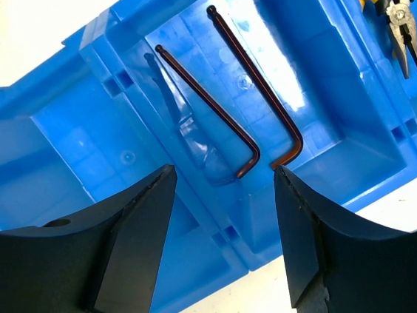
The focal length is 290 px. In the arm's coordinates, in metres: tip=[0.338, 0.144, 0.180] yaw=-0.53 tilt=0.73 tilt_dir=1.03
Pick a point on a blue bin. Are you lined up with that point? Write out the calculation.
Blue bin: pixel (347, 128)
Where the gripper would land if lowered vertically: (229, 130)
Offset right in the picture: about 0.121 m
Offset up in the picture: about 0.006 m
Picture right, in the arm's axes = (cos(yaw), sin(yaw)) = (cos(-0.53), sin(-0.53)) = (0.863, -0.506)
Picture up, in the arm's axes = (-sin(yaw), cos(yaw)) = (0.506, 0.863)
Move = offset right * picture right + offset up * picture up = 0.121 * (0.863, -0.506) + 0.006 * (0.506, 0.863) = (0.107, -0.056) m
Goal = tip + move = (0.338, 0.144) + (0.107, -0.056) = (0.445, 0.088) m
Distance to move = sqrt(0.107^2 + (-0.056)^2) = 0.121 m
Lined up (within 0.02 m)? 0.121 >= 0.02, so no
